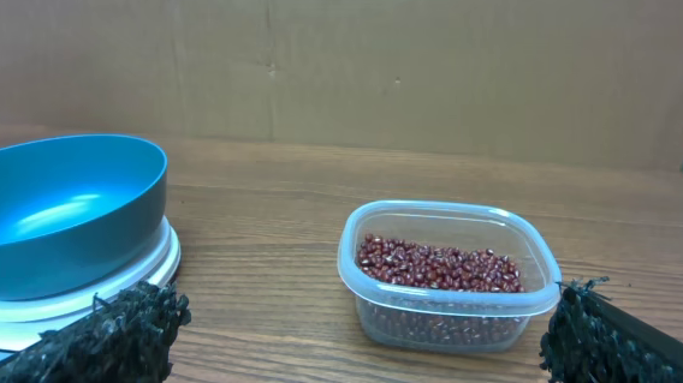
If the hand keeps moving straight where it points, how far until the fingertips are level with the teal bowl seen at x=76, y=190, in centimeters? 24.8 centimetres more.
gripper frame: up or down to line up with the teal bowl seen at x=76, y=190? Move down.
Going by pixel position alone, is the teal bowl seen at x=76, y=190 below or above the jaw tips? In the 2D image, the teal bowl seen at x=76, y=190 is above the jaw tips.
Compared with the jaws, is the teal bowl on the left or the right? The teal bowl? left.
